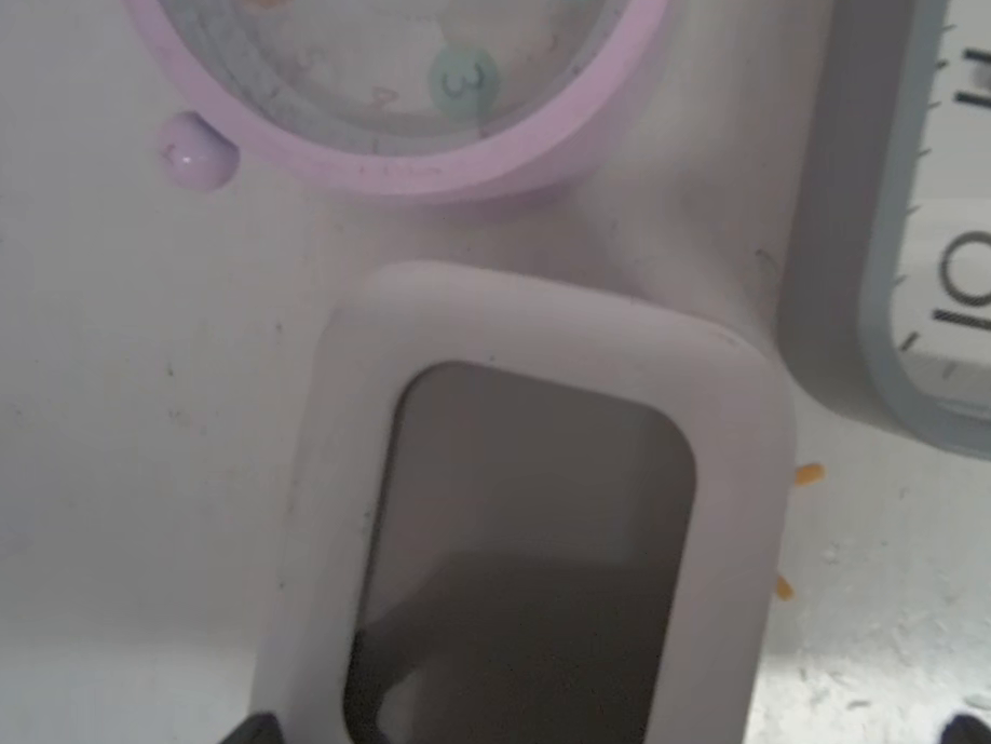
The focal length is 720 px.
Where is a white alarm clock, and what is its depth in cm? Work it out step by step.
Position in the image: (629, 409)
Edge pixels: (278, 580), (755, 670)
Size in the image = sqrt((755 - 278)**2 + (670 - 580)**2) = 485 px
Real size ~ 6.0 cm
Distance = focal length * real size / size in the image = 720 * 6.0 / 485 = 8.9 cm
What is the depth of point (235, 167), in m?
0.137
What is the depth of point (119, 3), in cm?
13.8
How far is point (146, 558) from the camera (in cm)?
14.2
